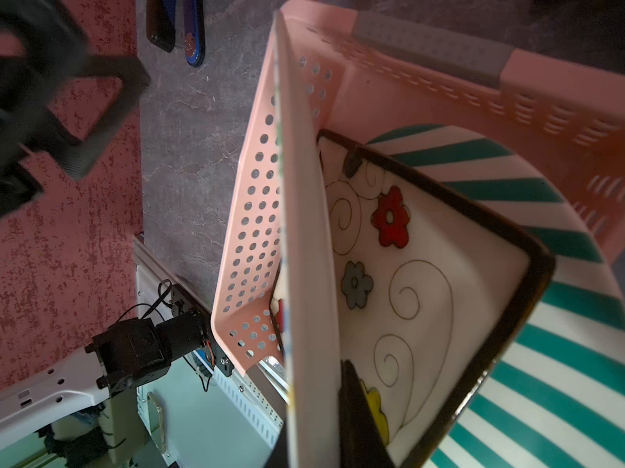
1. Can you tell how far the point at (437, 408) is from the camera?
5 inches.
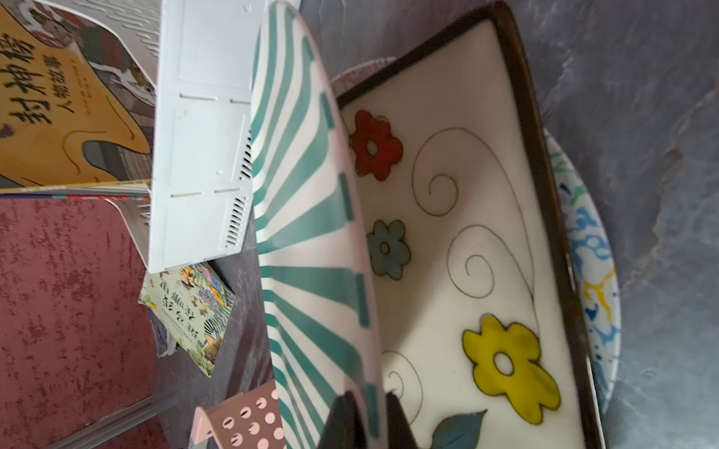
2. Can you tell how far the point at (269, 202) is from the camera?
6 inches.
